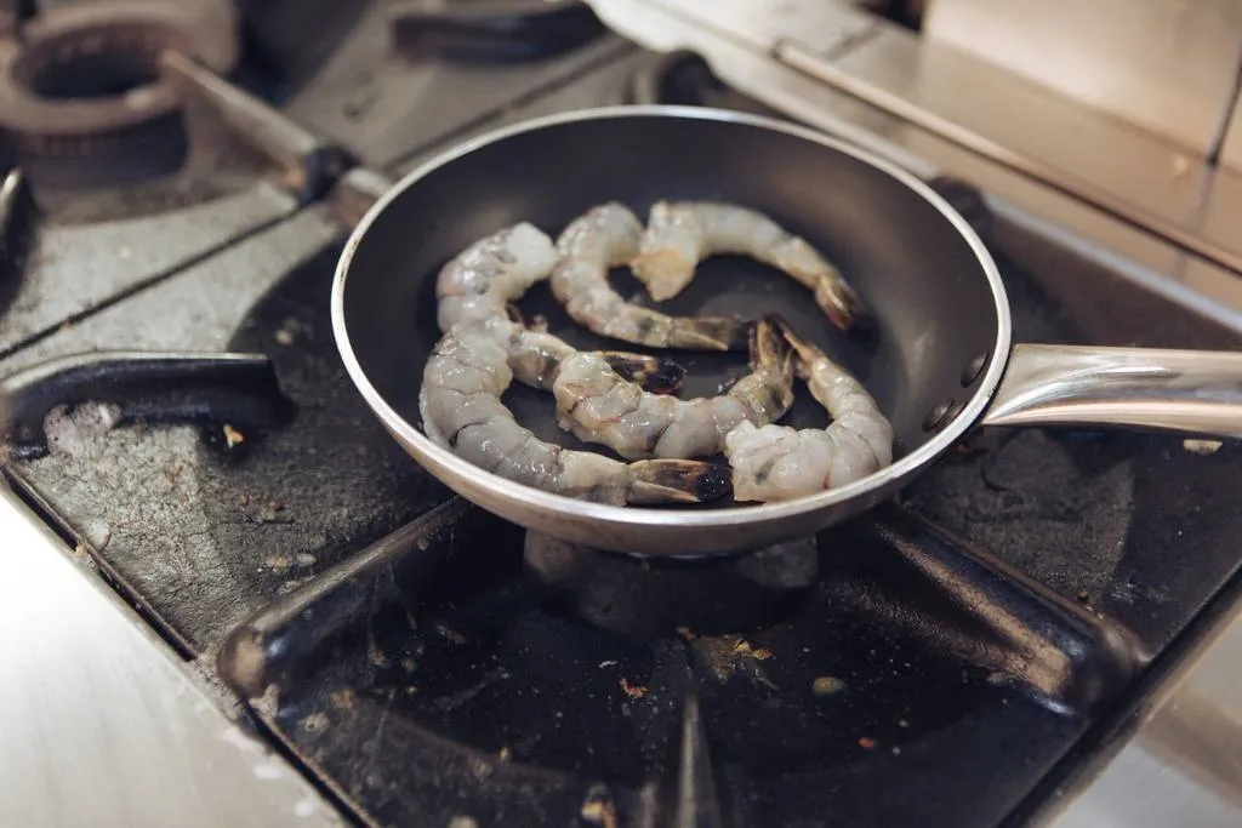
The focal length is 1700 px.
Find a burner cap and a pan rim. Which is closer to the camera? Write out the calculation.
Burner cap: at (671, 586), depth ≈ 50.7 cm
Pan rim: at (670, 517), depth ≈ 44.8 cm
Comparison: 44.8 < 50.7
Answer: pan rim
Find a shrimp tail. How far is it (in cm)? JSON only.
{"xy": [677, 481], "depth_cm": 50.7}
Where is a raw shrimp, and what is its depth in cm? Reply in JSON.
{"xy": [525, 455], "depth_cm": 50.5}
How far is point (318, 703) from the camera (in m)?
0.463
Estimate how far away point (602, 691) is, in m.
0.475
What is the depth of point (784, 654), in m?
0.486
